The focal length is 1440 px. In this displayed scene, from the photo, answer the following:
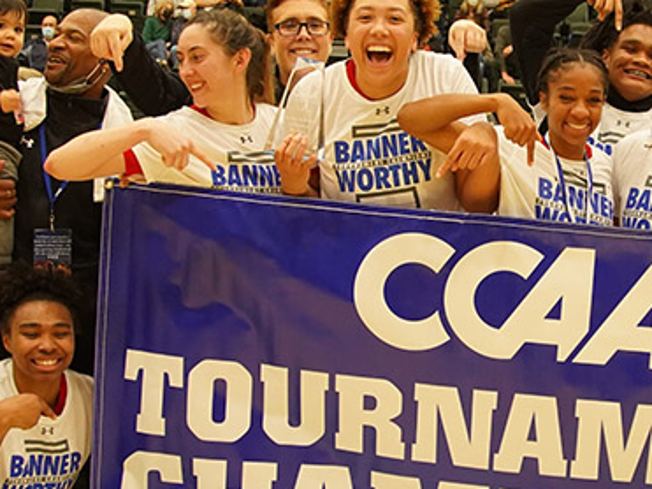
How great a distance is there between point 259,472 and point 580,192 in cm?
114

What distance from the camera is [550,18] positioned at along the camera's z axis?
465cm

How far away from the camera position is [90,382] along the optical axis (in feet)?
13.7

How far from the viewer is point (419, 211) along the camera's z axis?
3.78 meters

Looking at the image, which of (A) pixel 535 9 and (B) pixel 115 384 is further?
(A) pixel 535 9

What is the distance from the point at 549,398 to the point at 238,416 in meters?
0.82

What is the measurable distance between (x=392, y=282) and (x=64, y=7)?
15.6m

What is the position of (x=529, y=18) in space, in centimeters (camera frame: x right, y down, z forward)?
(66, -73, 467)

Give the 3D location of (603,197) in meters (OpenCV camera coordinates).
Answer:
(0.76, -0.13, 3.91)

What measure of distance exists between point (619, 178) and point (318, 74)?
866mm

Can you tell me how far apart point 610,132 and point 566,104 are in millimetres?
510

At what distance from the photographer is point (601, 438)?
3.71 m

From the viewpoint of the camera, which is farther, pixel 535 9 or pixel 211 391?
pixel 535 9

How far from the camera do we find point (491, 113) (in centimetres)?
369

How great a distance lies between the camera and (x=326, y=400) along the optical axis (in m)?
3.82

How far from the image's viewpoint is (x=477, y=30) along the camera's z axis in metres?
4.80

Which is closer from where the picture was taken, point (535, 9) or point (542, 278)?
point (542, 278)

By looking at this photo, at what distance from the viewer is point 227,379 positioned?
386 centimetres

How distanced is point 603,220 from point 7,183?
66.5 inches

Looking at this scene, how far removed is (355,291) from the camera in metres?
3.80

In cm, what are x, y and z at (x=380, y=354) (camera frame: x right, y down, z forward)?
(14, 29, 379)
